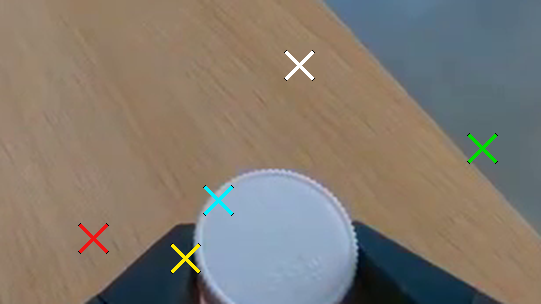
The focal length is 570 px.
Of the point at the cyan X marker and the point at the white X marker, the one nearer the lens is the point at the cyan X marker.
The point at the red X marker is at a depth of 0.15 m.
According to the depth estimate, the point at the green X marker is 1.26 m from the camera.
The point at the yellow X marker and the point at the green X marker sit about 1.26 m from each other.
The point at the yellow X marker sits 0.09 m from the camera.
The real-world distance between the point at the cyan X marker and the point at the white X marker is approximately 0.09 m.
